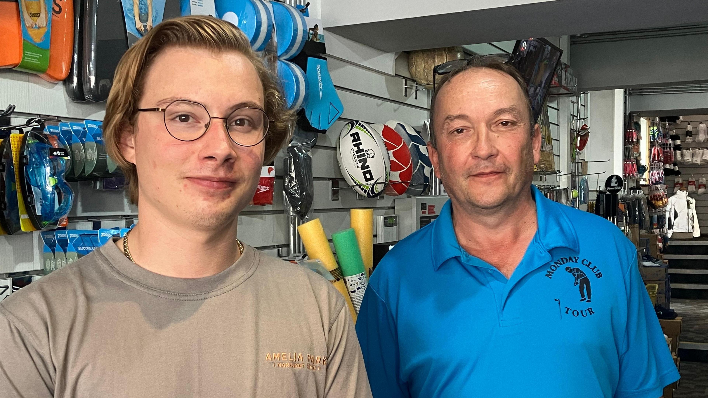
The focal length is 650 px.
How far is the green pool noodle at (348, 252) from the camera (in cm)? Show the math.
Opposite edges: (342, 230), (354, 274)
Real span: about 20.1 cm
Span in pixels = sqrt((354 - 342)^2 + (274 - 230)^2) = 46 px
Depth = focal length * real span / span in pixels = 650 * 20.1 / 46 = 284.0 cm
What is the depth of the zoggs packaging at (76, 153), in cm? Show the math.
Opposite edges: (77, 122), (82, 176)
Real span: about 16.1 cm
Span in pixels = sqrt((82 - 77)^2 + (176 - 122)^2) = 54 px
Depth = focal length * real span / span in pixels = 650 * 16.1 / 54 = 193.8 cm
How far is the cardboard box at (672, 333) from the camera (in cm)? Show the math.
Opposite edges: (670, 319), (675, 351)
Real span: about 29.8 cm
Span in pixels = sqrt((675 - 670)^2 + (351 - 319)^2) = 32 px
Depth = focal length * real span / span in pixels = 650 * 29.8 / 32 = 605.3 cm
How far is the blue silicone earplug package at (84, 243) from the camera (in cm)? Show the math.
Opposite edges: (67, 245), (98, 245)
Real span: about 9.3 cm
Span in pixels = 98 - 67 = 31 px
Depth = focal length * real span / span in pixels = 650 * 9.3 / 31 = 195.0 cm
